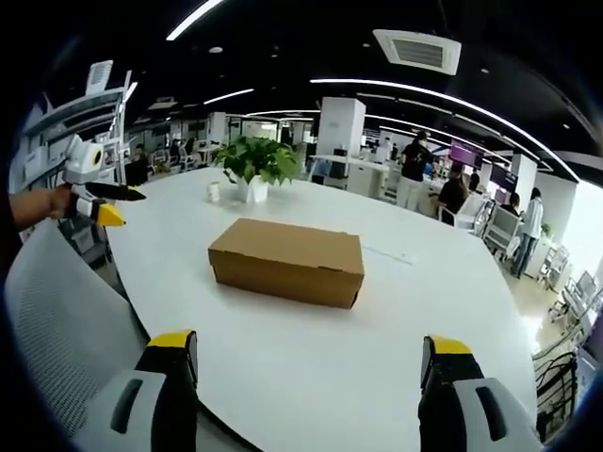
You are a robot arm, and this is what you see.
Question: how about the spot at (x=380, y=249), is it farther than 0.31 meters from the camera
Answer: yes

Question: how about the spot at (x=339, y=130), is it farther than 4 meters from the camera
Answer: yes

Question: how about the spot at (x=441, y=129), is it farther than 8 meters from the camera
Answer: no

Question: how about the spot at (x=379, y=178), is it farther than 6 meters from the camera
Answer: no

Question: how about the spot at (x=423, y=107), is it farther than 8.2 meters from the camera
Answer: no

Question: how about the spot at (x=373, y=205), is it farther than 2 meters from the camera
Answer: no

